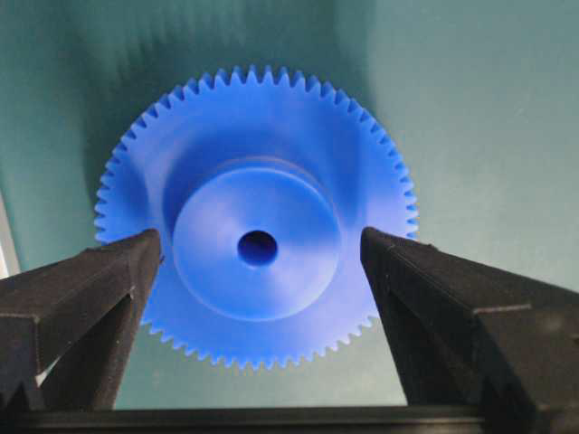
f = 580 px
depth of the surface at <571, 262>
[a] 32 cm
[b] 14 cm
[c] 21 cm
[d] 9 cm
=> c
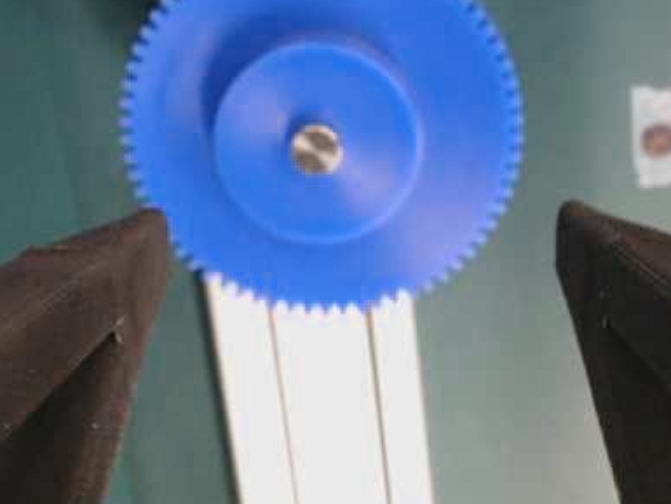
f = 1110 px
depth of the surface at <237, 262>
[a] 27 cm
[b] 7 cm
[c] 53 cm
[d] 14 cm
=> a
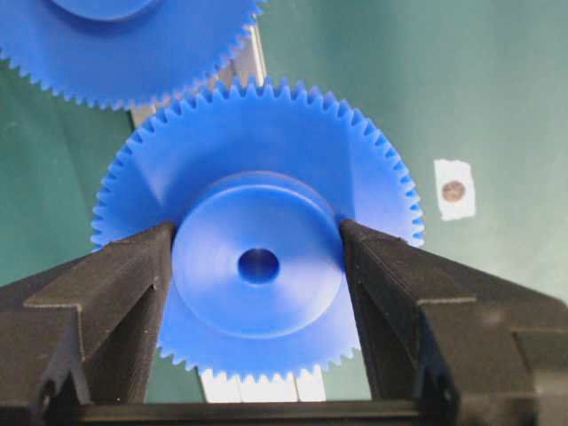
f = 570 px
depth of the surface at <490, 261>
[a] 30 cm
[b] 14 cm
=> a
